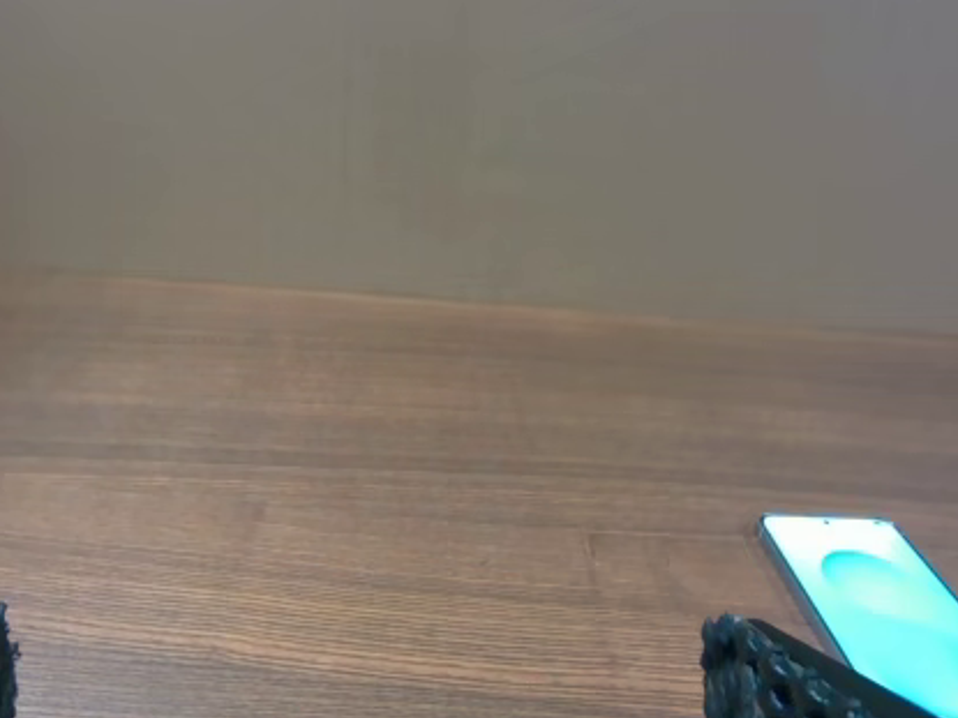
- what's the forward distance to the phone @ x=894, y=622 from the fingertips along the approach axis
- approximately 17.5 centimetres
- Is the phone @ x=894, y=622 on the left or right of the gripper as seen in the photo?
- right
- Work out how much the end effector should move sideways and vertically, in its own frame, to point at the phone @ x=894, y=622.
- right by 22.8 centimetres; down by 16.4 centimetres
